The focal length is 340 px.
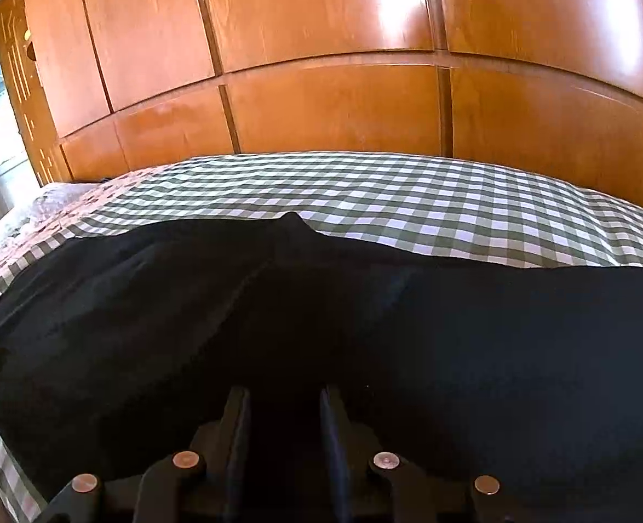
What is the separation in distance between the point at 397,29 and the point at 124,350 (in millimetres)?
507

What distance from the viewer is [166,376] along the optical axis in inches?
5.59

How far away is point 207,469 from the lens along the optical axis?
0.218ft

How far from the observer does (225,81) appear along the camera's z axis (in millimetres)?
550

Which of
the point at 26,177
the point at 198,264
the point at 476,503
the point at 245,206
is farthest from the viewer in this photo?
the point at 26,177

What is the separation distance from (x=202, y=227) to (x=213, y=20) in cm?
47.7

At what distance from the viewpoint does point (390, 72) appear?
1.446 ft

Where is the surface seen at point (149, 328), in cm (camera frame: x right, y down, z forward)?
(-9.8, 3.6, 17.2)

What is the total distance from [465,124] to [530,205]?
0.206 m

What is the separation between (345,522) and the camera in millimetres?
57

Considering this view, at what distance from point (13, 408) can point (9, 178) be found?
380.9 centimetres

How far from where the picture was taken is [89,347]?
16.4cm

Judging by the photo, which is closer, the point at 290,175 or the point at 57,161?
the point at 290,175

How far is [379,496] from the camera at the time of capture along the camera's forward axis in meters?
0.063

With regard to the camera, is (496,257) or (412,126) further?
(412,126)

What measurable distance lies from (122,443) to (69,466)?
0.033 metres

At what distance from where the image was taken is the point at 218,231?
25.5cm

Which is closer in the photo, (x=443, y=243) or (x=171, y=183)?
(x=443, y=243)

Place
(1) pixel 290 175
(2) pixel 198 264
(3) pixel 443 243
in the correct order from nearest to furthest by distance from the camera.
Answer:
(2) pixel 198 264 < (3) pixel 443 243 < (1) pixel 290 175

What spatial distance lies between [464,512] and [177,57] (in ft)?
2.465

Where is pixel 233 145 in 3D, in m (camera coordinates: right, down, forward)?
(-0.168, -0.235, 0.627)

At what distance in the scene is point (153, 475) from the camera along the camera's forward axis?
6.0 cm

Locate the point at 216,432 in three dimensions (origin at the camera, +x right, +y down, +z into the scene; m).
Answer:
(-0.029, 0.048, 0.083)
